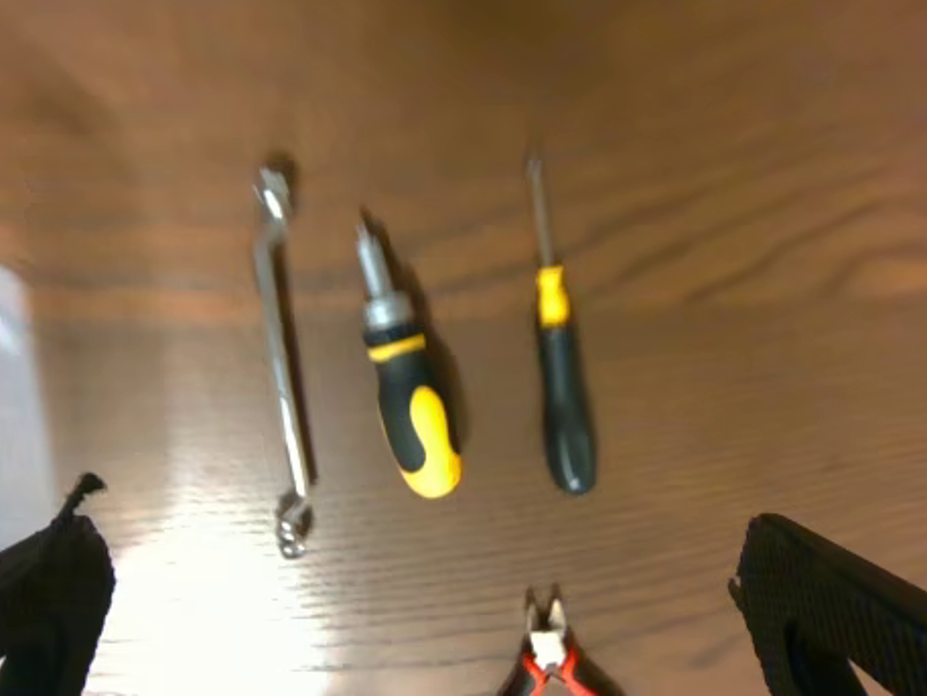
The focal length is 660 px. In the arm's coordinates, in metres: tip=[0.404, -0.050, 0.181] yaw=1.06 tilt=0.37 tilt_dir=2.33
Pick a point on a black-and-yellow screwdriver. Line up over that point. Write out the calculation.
Black-and-yellow screwdriver: pixel (416, 419)
Where the gripper would land: (369, 374)
Offset right in the picture: about 0.019 m
Offset up in the picture: about -0.015 m
Picture right, in the arm's axes = (cos(yaw), sin(yaw)) = (cos(1.06), sin(1.06)) = (0.489, 0.872)
Picture up, in the arm's axes = (-sin(yaw), cos(yaw)) = (-0.872, 0.489)
Move = offset right * picture right + offset up * picture up = 0.019 * (0.489, 0.872) + (-0.015) * (-0.872, 0.489) = (0.022, 0.009) m
New position = tip + move = (0.404, -0.050) + (0.022, 0.009) = (0.426, -0.041) m
Length of the move = sqrt(0.022^2 + 0.009^2) = 0.024 m
Lined up already (within 0.02 m)? 0.024 >= 0.02, so no
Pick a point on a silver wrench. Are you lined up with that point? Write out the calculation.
Silver wrench: pixel (272, 185)
Where the gripper would land: (369, 374)
Offset right in the picture: about -0.041 m
Offset up in the picture: about 0.081 m
Picture right, in the arm's axes = (cos(yaw), sin(yaw)) = (cos(1.06), sin(1.06)) = (0.489, 0.872)
Picture up, in the arm's axes = (-sin(yaw), cos(yaw)) = (-0.872, 0.489)
Move = offset right * picture right + offset up * picture up = -0.041 * (0.489, 0.872) + 0.081 * (-0.872, 0.489) = (-0.091, 0.004) m
New position = tip + move = (0.404, -0.050) + (-0.091, 0.004) = (0.313, -0.046) m
Length of the move = sqrt((-0.091)^2 + 0.004^2) = 0.091 m
Lined up (within 0.02 m)? 0.091 >= 0.02, so no
